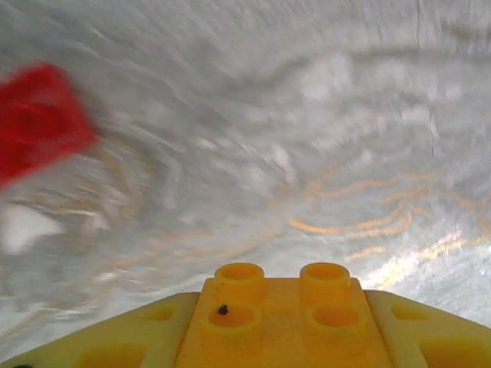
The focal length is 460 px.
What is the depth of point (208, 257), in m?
0.19
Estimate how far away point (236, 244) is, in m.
0.19
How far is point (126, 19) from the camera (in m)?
0.17
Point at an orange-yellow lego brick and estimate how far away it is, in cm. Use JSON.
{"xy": [280, 351], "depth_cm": 7.1}
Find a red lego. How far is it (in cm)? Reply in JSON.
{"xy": [15, 127], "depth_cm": 15.4}
